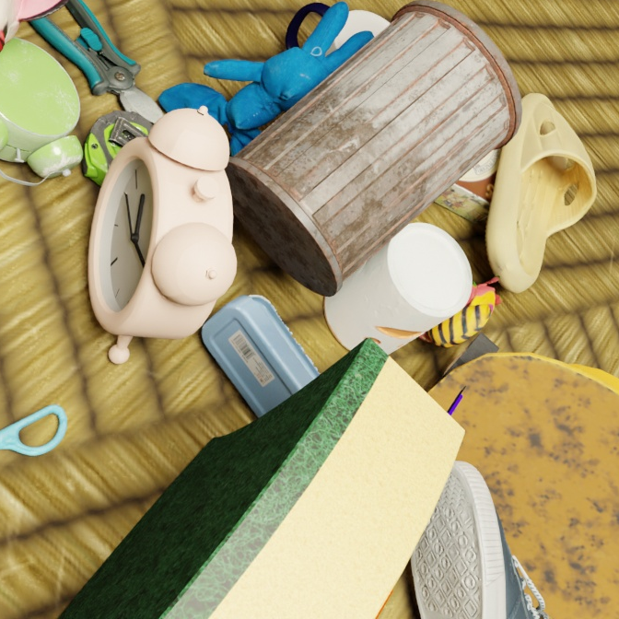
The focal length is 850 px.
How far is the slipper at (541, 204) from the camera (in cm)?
83.3
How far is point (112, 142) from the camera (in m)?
0.63
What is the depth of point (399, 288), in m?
0.65
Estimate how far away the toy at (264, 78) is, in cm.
67.2
